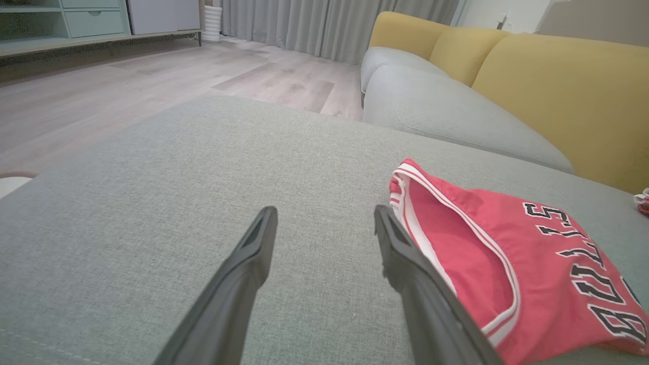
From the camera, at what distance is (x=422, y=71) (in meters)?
1.327

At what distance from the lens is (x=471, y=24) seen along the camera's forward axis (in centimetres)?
239.1

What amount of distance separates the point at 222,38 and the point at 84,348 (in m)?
3.952

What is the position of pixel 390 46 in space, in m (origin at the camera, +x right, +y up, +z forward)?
(0.684, 1.522, 2.530)

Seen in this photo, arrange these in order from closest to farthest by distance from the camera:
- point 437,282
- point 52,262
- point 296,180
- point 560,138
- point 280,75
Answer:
point 437,282 → point 52,262 → point 296,180 → point 560,138 → point 280,75

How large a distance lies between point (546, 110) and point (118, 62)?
249.6 centimetres

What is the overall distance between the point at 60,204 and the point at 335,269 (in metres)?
0.248

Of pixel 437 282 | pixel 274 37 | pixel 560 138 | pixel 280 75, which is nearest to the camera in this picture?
pixel 437 282

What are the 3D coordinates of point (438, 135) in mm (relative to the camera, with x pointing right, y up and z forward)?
(298, 151, 642)

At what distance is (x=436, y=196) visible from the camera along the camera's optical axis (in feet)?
0.732

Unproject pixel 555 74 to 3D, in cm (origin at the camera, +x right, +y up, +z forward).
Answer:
(85.3, 43.7, 86.3)

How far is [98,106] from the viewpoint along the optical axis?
1120 millimetres

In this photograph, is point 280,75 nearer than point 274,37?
Yes

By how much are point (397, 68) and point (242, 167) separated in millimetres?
1337

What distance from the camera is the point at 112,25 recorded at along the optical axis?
1.545 metres

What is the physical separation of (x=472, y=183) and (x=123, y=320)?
15.20 inches

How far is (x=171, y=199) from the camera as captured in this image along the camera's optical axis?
0.226m

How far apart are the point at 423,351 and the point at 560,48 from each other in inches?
52.64

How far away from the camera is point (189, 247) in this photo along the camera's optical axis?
0.194 metres

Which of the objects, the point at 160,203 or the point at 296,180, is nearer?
the point at 160,203

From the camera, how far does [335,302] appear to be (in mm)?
181

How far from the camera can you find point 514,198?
265mm
